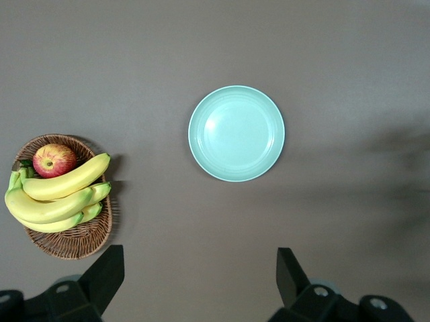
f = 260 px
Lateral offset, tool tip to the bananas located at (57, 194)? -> Left 11.8 in.
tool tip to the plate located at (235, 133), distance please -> About 16.3 in.
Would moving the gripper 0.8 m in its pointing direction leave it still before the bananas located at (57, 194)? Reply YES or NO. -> NO.
